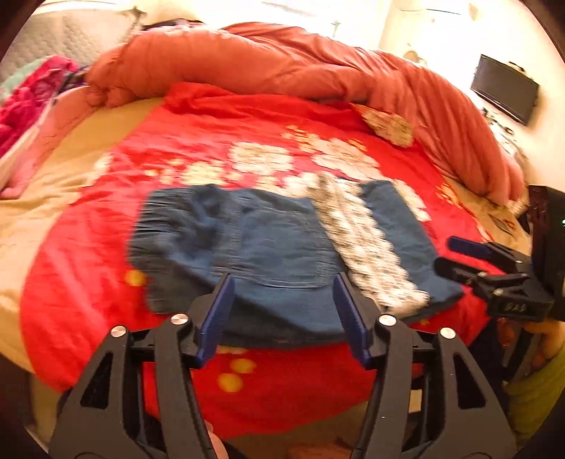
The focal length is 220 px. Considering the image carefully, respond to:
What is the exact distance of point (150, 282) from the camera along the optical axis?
146mm

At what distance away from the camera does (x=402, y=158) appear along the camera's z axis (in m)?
0.504

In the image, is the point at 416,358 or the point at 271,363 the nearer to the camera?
the point at 416,358

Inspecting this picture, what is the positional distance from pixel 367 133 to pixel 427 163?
212mm

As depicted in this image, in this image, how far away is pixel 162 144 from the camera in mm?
321

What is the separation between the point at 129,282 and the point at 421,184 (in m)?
0.569

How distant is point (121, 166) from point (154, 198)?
18.9 centimetres

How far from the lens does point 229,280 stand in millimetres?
109

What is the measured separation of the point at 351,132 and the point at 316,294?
0.529m

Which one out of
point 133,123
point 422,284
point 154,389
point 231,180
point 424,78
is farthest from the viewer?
point 424,78

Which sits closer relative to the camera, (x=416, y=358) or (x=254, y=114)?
(x=416, y=358)

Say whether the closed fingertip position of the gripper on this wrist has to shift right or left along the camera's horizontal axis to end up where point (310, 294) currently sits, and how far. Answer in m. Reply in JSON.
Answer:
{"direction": "right", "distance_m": 0.025}

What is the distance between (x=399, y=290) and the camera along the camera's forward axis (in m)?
0.181

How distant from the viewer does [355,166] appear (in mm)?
416

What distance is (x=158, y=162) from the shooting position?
0.961 feet

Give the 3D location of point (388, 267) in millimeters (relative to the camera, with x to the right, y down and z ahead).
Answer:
(113, 44, 208)

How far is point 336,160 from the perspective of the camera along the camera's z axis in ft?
1.348

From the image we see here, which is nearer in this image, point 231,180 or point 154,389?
point 154,389

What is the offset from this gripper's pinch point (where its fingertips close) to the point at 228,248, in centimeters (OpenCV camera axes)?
(-4.1, -1.7, 3.3)

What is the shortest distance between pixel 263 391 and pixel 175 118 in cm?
52.7

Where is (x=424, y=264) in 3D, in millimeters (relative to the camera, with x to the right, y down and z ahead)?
(182, 49, 231)

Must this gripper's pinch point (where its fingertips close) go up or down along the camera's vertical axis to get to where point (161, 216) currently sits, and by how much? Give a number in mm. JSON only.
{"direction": "up", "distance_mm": 42}

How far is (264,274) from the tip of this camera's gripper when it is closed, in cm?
4.2

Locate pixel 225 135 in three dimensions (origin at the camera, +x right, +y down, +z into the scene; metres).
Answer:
(-0.111, -0.178, 0.396)

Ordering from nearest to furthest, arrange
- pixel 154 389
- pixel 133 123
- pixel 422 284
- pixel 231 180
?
pixel 154 389 → pixel 422 284 → pixel 231 180 → pixel 133 123

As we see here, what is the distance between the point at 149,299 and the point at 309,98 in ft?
2.096

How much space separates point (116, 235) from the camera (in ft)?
0.606
